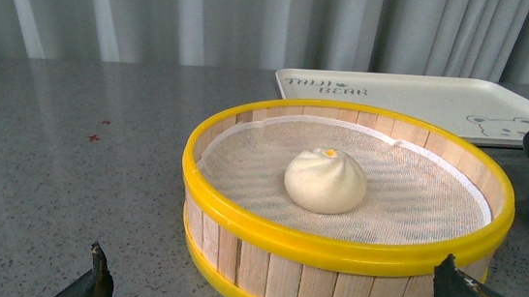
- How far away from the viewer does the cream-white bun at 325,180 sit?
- ~258 millimetres
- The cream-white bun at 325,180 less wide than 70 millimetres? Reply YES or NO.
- YES
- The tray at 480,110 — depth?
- ~575 millimetres
